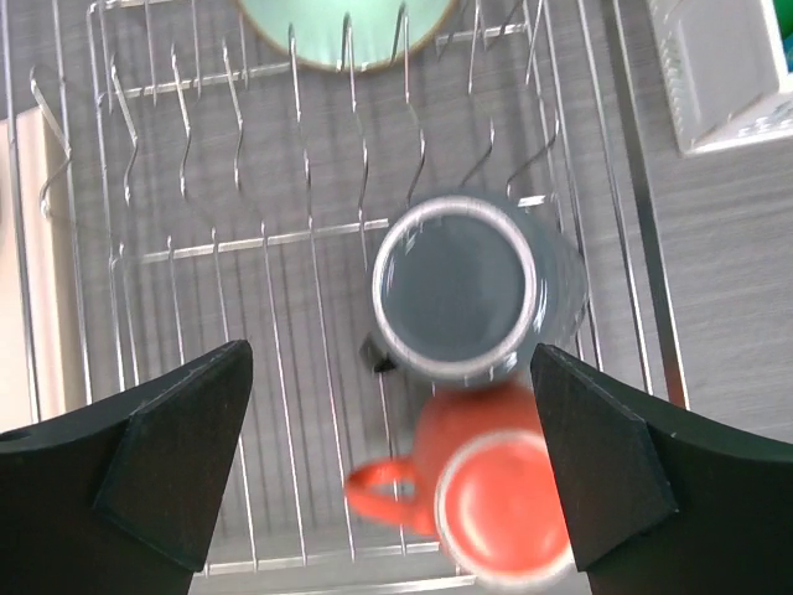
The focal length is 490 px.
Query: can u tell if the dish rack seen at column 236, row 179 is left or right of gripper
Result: Left, I think.
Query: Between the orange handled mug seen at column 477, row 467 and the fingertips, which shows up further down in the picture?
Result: In the picture, the orange handled mug seen at column 477, row 467 appears further down.
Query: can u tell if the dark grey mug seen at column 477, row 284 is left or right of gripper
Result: Right, I think.
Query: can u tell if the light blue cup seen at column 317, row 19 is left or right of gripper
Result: Left, I think.
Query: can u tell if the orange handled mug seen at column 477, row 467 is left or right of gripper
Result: Right, I think.
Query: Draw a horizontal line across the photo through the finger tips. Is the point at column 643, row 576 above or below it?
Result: The point at column 643, row 576 appears below the finger tips in the photo.
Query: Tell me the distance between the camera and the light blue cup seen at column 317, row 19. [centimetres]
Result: Estimated at 27.5 cm.
